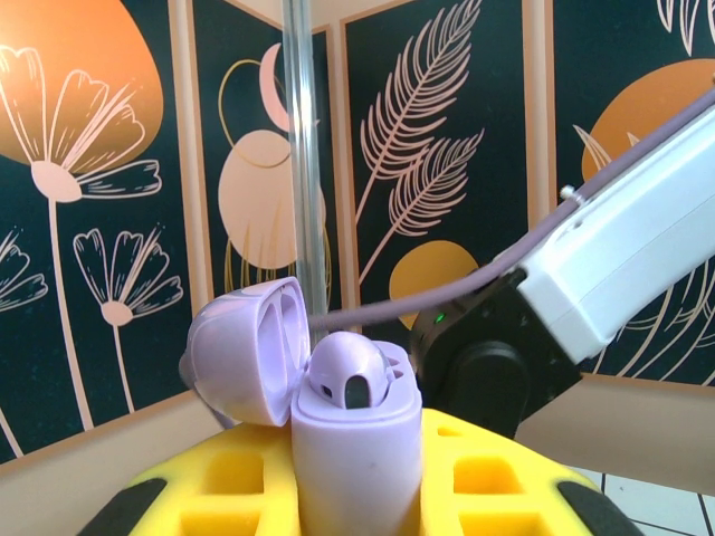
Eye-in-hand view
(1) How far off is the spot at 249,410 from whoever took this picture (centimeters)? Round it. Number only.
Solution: 7
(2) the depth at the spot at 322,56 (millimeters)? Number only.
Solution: 832
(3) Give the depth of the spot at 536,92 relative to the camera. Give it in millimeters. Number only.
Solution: 650
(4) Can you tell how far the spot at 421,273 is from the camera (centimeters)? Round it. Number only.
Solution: 78
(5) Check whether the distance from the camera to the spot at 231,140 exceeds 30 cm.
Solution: yes
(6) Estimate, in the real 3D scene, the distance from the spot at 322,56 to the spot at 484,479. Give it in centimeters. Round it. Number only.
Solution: 88
